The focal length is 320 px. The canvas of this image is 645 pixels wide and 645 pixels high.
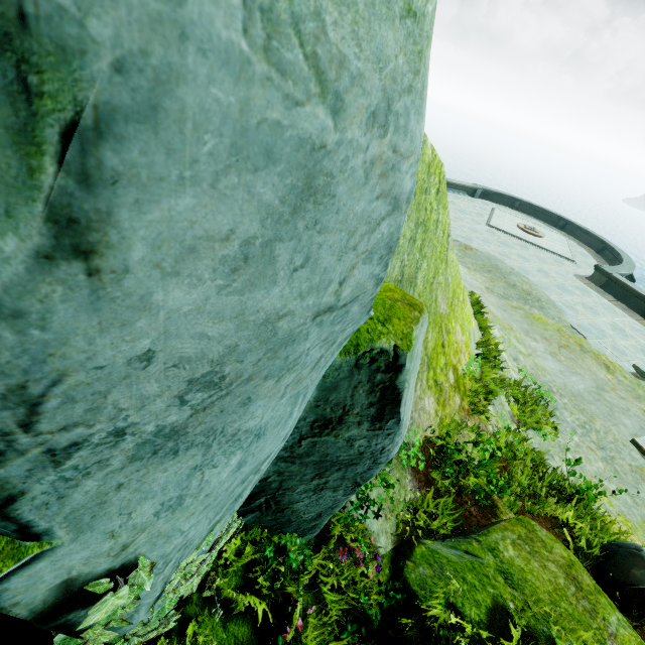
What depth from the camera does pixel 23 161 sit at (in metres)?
0.55

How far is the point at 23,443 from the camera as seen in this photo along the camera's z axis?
2.98 ft

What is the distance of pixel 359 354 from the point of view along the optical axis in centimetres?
231

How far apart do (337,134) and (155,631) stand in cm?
373

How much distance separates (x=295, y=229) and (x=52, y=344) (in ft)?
2.19

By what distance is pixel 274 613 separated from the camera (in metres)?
3.06

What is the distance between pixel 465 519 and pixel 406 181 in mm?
4835

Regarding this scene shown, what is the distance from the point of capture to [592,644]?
312cm

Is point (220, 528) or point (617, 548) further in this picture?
point (617, 548)

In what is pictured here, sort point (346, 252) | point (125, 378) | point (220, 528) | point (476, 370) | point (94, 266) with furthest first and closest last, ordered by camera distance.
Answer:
point (476, 370) > point (220, 528) > point (346, 252) > point (125, 378) > point (94, 266)

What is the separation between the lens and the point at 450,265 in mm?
5195

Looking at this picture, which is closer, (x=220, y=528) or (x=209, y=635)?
(x=220, y=528)

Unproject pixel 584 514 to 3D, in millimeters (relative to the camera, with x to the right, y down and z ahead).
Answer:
(4026, 2956, 4965)

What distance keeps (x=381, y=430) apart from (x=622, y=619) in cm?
389

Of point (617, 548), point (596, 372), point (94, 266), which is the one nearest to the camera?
point (94, 266)

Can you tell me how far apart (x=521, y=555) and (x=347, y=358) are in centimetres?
382

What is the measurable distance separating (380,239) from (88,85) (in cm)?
99

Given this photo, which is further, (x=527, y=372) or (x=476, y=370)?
(x=527, y=372)

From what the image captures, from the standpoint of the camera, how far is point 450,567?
12.2 ft

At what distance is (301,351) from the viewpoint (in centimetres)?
147

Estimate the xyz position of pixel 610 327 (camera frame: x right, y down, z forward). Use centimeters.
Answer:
(1254, 20, 1405)

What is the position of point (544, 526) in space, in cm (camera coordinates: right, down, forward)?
(328, 302, 477)

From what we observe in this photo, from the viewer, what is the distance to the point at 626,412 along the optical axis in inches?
341
